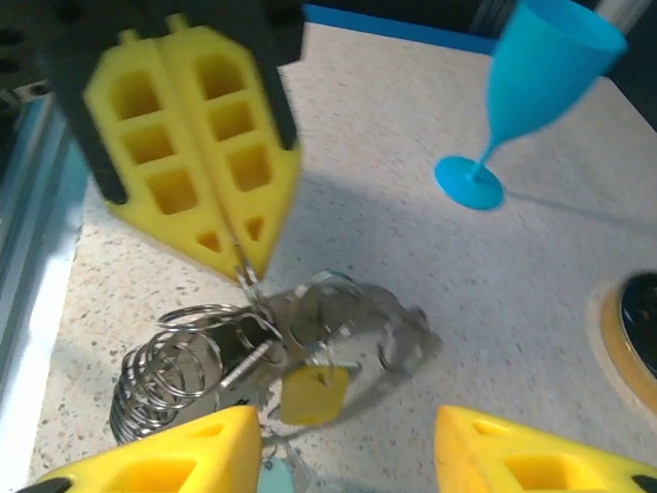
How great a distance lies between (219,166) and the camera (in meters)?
0.12

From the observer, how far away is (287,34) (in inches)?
6.32

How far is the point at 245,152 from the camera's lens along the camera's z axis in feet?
0.39

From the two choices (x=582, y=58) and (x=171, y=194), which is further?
(x=582, y=58)

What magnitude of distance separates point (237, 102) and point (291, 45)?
2.48 inches

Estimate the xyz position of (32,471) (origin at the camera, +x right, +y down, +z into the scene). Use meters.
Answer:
(-0.145, 0.110, 0.224)

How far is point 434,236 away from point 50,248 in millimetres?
291

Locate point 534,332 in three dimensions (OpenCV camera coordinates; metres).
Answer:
(0.163, 0.068, 0.358)

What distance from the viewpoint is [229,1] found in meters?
0.11

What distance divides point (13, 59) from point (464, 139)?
453mm

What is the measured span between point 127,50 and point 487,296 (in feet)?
1.07

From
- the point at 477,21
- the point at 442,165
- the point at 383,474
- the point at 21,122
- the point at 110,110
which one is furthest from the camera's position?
the point at 477,21

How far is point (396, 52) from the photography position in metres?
0.60

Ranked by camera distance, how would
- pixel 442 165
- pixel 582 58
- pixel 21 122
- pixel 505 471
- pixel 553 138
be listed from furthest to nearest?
pixel 553 138
pixel 442 165
pixel 21 122
pixel 582 58
pixel 505 471

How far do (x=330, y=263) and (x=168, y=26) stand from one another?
255mm

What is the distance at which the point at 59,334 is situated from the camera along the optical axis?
270 mm

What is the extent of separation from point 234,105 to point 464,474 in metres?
0.09

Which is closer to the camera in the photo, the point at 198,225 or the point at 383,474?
the point at 198,225

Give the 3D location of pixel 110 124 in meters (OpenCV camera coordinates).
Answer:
(-0.050, -0.028, 0.108)

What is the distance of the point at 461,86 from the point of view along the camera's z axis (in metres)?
0.59

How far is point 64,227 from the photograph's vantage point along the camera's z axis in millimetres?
325

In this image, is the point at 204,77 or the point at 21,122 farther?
the point at 21,122

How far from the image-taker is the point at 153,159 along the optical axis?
0.376ft
